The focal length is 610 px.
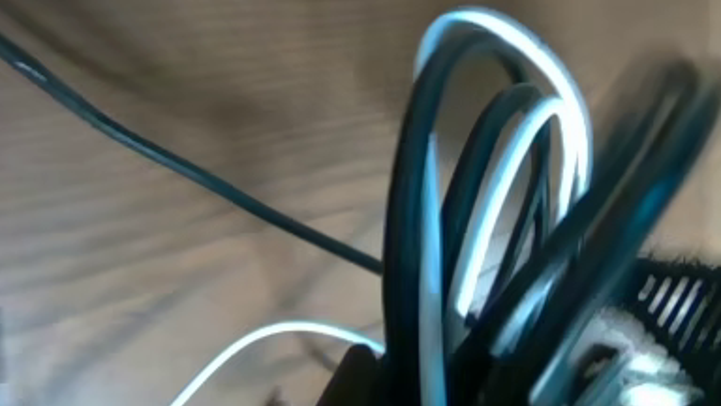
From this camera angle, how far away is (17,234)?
0.658 feet

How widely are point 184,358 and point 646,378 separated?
1.422 feet

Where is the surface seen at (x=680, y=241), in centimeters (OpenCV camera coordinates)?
(38.6, 4.7, 70.8)

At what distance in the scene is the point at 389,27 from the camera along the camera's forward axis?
1.004 ft

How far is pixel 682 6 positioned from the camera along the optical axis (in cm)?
63.5

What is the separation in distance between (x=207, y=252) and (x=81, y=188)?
0.055 metres

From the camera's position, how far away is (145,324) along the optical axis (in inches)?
9.26

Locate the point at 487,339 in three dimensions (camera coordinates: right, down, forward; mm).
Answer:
(17, 18, 83)

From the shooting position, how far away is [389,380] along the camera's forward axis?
0.258 feet

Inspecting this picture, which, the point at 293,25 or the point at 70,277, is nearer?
the point at 70,277

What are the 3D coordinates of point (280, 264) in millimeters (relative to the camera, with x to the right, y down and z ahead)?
(-34, 26, 276)

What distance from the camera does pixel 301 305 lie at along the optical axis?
0.946ft

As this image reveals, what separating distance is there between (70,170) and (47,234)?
0.070ft

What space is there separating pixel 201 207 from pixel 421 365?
0.592 feet

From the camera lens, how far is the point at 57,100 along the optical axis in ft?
0.664

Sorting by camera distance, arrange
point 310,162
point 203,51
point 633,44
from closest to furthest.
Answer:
point 203,51 → point 310,162 → point 633,44

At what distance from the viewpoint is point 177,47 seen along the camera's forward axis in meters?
0.229

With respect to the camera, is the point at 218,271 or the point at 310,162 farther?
the point at 310,162

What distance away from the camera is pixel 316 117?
0.919ft

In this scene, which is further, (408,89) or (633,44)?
(633,44)

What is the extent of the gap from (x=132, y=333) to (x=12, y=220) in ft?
0.192

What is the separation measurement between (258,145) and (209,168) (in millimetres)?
24

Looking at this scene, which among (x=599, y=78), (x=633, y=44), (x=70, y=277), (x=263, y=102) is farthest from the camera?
(x=633, y=44)
